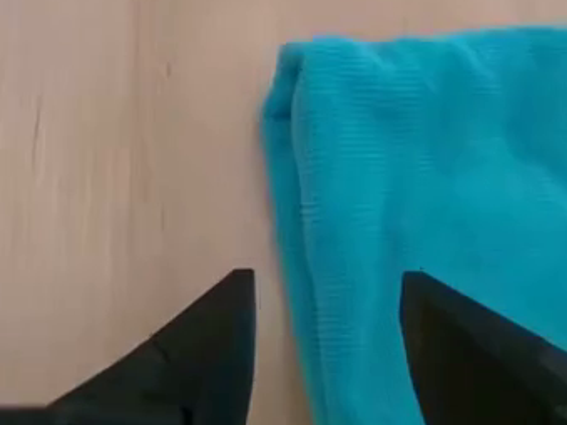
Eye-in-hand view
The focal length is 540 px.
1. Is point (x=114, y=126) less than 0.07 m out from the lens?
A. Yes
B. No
B
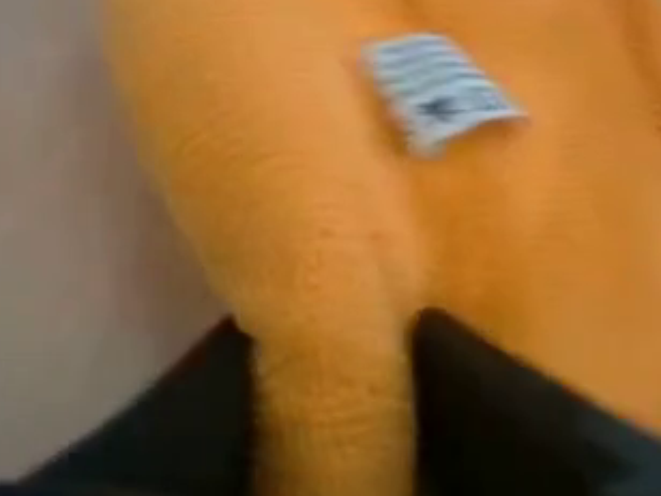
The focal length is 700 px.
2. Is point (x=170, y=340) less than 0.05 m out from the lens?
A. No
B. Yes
A
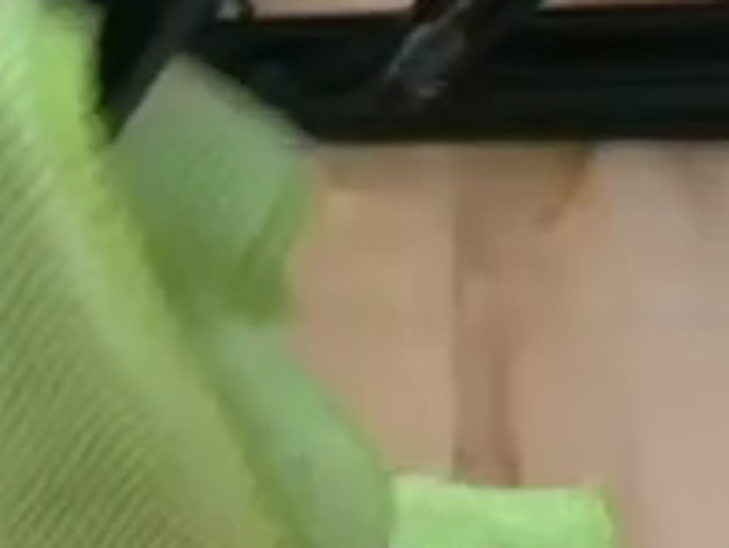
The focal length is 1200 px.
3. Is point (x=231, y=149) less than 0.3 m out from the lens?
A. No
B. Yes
B
